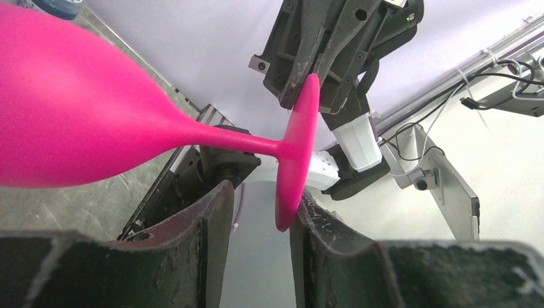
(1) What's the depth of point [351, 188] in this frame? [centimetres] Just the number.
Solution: 52.0
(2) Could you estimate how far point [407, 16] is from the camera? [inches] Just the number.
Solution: 10.0
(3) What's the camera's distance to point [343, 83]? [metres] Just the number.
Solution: 0.200
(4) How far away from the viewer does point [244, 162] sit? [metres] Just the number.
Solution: 0.375
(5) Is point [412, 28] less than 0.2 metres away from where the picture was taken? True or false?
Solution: False.
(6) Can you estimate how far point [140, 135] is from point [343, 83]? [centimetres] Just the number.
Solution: 14.3
